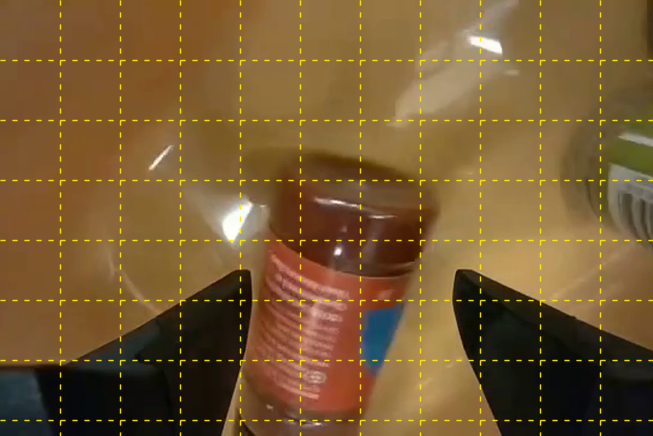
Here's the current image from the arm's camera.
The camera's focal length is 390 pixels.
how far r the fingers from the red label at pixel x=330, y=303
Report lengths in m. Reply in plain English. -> The straight-line distance between the gripper tips and the red label at pixel x=330, y=303 is 0.017 m.
